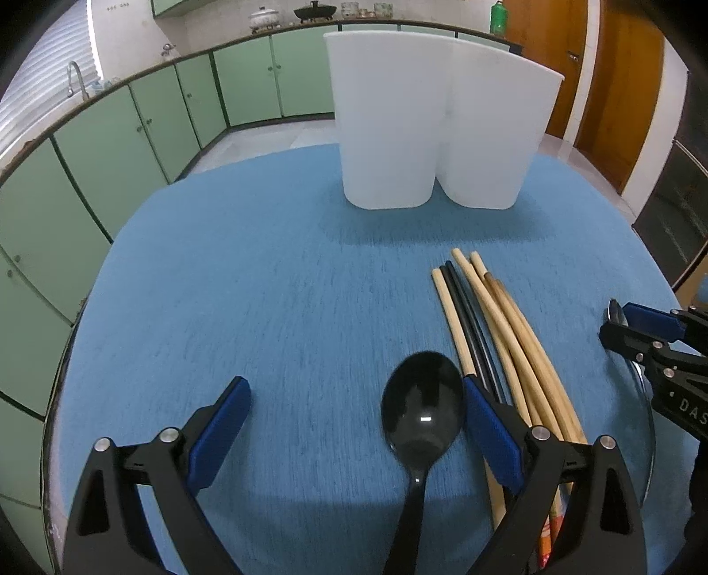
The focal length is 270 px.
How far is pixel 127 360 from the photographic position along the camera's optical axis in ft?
0.39

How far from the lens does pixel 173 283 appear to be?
151mm

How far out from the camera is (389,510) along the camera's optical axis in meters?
0.08

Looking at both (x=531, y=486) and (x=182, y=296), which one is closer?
(x=531, y=486)

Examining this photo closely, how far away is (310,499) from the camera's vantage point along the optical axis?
86mm

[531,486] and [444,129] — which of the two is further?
[444,129]

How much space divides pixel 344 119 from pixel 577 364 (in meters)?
0.19

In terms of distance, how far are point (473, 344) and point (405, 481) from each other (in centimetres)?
6.8

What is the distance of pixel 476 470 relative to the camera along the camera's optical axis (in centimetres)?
8.8

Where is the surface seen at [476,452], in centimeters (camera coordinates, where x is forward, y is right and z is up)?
(9.2, 5.2, -6.4)

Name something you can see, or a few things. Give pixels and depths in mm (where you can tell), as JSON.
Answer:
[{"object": "white two-compartment holder", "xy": [433, 128], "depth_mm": 131}, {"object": "blue table cloth", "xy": [287, 288], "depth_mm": 144}, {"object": "wooden door", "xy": [619, 89]}, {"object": "black plastic spoon", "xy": [422, 407], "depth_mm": 88}]

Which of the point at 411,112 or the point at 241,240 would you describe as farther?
the point at 241,240

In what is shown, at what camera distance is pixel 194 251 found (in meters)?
0.17

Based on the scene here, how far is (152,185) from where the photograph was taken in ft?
3.40

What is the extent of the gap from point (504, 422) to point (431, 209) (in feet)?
0.48

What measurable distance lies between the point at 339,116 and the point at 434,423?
0.514 feet

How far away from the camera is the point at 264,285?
14.6 cm

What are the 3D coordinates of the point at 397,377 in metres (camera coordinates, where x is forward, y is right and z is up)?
(0.099, 0.017, -0.029)
